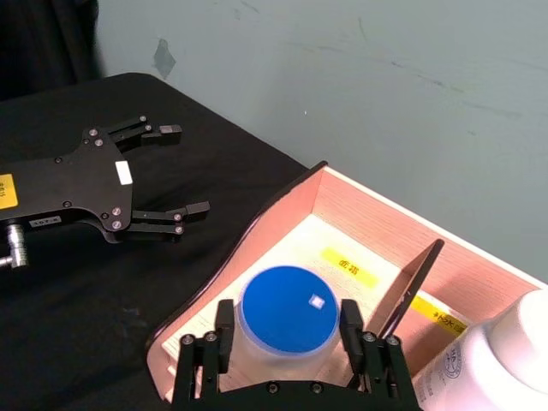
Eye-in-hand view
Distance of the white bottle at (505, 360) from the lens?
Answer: 14.0 cm
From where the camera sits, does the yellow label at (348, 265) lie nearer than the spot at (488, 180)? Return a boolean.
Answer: true
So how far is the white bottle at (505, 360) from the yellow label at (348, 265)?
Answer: 14.3 cm
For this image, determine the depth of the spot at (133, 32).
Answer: 66.3 cm
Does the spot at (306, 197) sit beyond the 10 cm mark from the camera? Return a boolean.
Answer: true
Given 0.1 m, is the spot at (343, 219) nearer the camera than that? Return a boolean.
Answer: false
